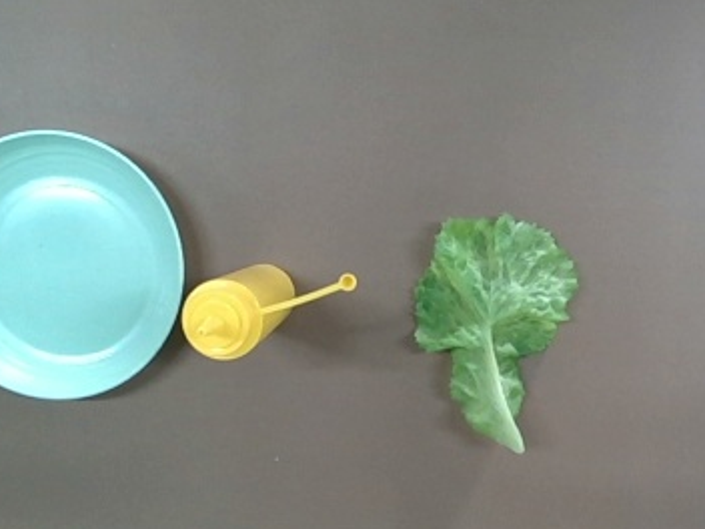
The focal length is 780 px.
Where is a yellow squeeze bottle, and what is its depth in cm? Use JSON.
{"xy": [237, 309], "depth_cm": 44.4}
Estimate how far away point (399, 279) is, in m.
0.589
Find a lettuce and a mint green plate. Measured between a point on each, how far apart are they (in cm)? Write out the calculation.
Lettuce: at (495, 289), depth ≈ 57.0 cm
Mint green plate: at (51, 245), depth ≈ 58.7 cm
Gap across the image ≈ 33.7 cm
Depth gap = 58.7 - 57.0 = 1.7 cm
Total distance = √(gap across the image² + depth gap²) = √(33.7² + 1.7²) = 33.7 cm
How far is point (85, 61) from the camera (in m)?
0.577
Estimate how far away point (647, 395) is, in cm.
59.3
